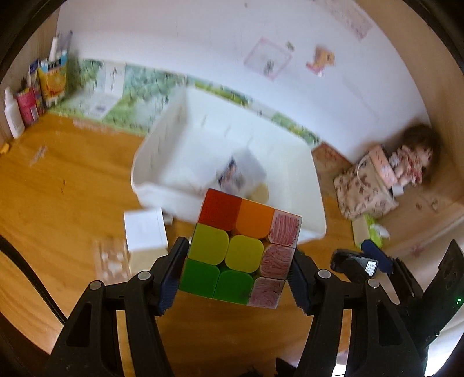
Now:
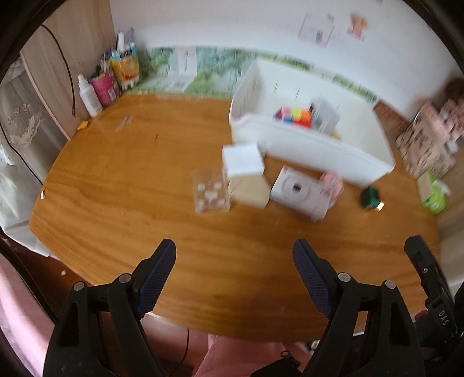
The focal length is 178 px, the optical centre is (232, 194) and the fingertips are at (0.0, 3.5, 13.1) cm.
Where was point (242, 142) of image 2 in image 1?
[145, 208]
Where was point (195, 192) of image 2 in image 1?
[98, 261]
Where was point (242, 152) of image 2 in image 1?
[144, 221]
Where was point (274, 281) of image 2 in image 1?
[185, 349]
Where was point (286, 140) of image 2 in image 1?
[194, 210]
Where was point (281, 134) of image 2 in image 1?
[187, 204]
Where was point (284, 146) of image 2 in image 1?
[192, 213]
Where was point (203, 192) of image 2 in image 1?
[106, 262]
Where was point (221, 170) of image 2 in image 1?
[123, 240]
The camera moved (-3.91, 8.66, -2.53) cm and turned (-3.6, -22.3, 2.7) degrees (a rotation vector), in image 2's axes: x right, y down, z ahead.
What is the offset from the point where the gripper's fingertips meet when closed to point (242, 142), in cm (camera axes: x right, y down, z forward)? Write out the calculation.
Match in image 1: (145, 208)
Lens distortion: small
With the camera's turn undone = (145, 208) rotated by (3.6, 22.3, -2.7) degrees = (221, 198)
Parallax in y = 198 - 142 = 56 px
Pixels from centre = 198 - 194 = 4 px
Depth = (focal length * move down - pixels from centre * move ahead) / parallax = (178 * 8.66 - 4 * (-2.53)) / 56 = (1541.48 - (-10.12)) / 56 = 1551.6 / 56 = 27.7 cm
Right of the camera = (x - centre x) * depth / focal length = (242 - 232) * 27.7 / 178 = 1.6 cm
Down from the camera = (y - centre y) * depth / focal length = (142 - 194) * 27.7 / 178 = -8.1 cm
From the fingertips = (right, down, depth) - fingertips = (1.6, -8.1, 27.7) - (0.0, 3.5, 13.1) = (1.6, -11.6, 14.6) cm
If I closed now, would that point be between the fingertips? no
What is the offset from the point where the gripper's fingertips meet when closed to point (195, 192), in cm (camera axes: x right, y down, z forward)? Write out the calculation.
Match in image 1: (98, 261)
Lens distortion: too large to triangulate
Depth ~ 26.3 cm
Right of the camera ~ -5.6 cm
Down from the camera ~ -0.2 cm
From the fingertips = (right, down, depth) - fingertips = (-5.6, -0.2, 26.3) - (0.0, 3.5, 13.1) = (-5.6, -3.7, 13.2) cm
If I closed now, would that point be between the fingertips? no
